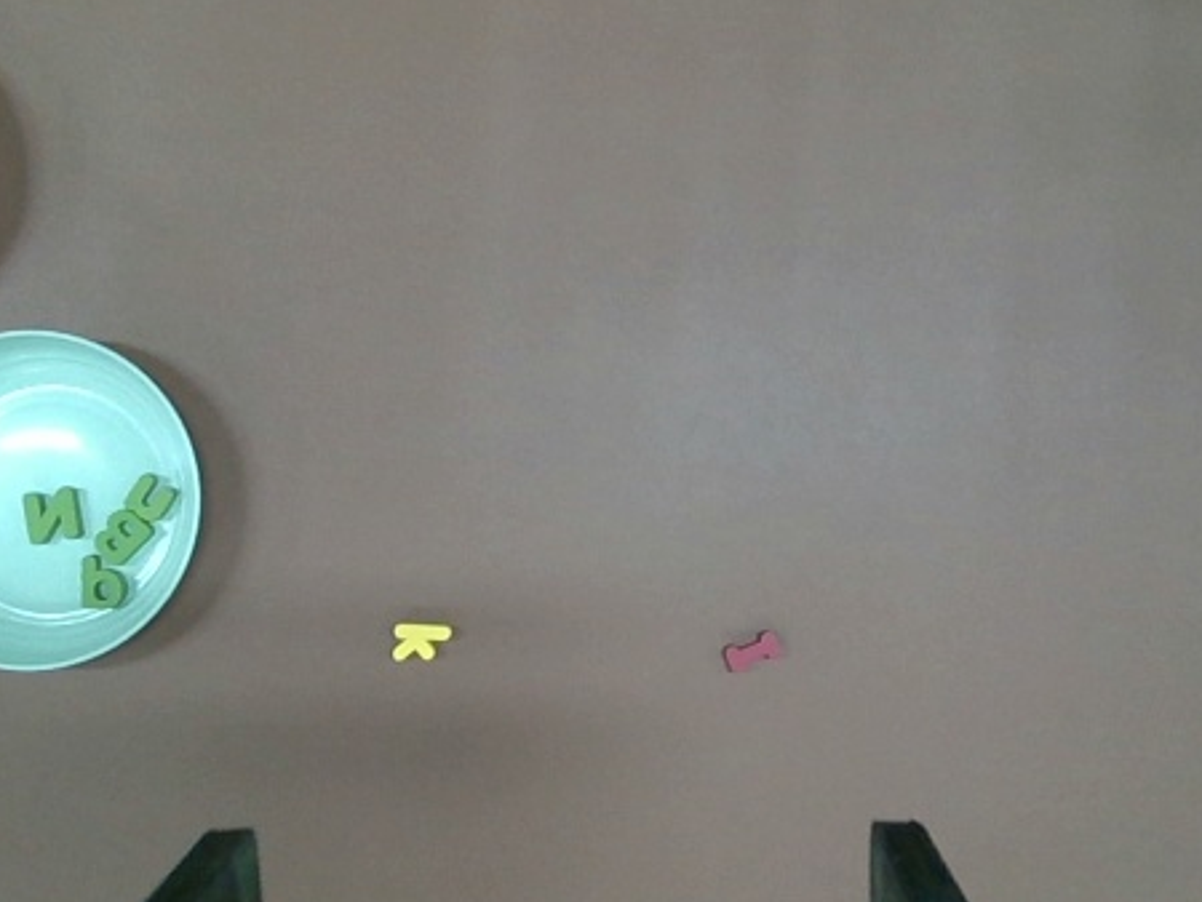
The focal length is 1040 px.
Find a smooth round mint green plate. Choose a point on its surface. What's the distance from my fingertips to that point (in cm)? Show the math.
Where the fingertips would meet: pixel (567, 839), depth ~ 16.4 cm
Smooth round mint green plate: pixel (17, 412), depth ~ 61.6 cm
Forward = object depth - fingertip depth = 61.6 - 16.4 = 45.2 cm
Right of the fingertips ~ -36.0 cm
Down from the fingertips ~ -9.0 cm
Total distance = sqrt(forward**2 + right**2 + down**2) = sqrt(45.2**2 + (-36.0)**2 + (-9.0)**2) = 58.5 cm
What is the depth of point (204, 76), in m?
0.63
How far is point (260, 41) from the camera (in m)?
0.63
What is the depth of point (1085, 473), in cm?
63.4
